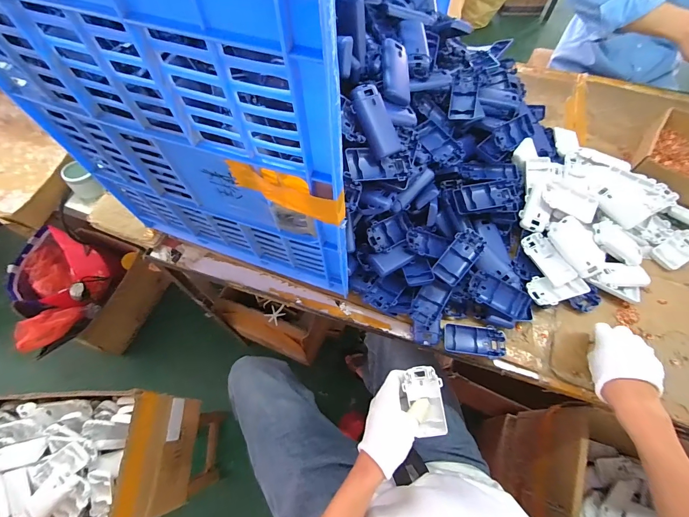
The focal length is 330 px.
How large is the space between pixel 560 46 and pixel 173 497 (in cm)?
149.7

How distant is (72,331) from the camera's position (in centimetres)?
95.2

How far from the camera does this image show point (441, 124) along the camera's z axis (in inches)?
23.29

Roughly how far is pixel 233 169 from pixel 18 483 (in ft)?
2.13

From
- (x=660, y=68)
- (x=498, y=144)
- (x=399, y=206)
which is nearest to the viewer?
(x=399, y=206)

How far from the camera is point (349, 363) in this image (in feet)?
3.61

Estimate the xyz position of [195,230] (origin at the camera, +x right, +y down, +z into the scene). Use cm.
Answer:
(-25.2, -4.7, 55.9)

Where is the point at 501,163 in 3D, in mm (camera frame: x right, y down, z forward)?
(283, -170, 593)

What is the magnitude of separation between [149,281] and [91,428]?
0.67 metres

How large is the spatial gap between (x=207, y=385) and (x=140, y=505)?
65.3 cm

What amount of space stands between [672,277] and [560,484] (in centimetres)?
39.5

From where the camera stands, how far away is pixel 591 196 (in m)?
0.55

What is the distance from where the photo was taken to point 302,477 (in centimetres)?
53.2

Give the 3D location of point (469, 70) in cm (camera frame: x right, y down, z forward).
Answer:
(22.3, -33.5, 58.9)

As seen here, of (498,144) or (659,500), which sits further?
(498,144)

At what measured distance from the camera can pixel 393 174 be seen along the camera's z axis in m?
0.46

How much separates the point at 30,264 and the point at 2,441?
64.0 centimetres

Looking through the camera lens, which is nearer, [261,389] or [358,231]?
[358,231]

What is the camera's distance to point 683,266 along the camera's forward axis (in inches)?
22.06

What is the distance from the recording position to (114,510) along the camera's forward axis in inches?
19.93

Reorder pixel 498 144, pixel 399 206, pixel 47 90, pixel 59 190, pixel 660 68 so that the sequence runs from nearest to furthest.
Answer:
1. pixel 47 90
2. pixel 399 206
3. pixel 498 144
4. pixel 59 190
5. pixel 660 68

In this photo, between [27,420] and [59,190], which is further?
[59,190]

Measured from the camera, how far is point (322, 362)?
3.792 ft
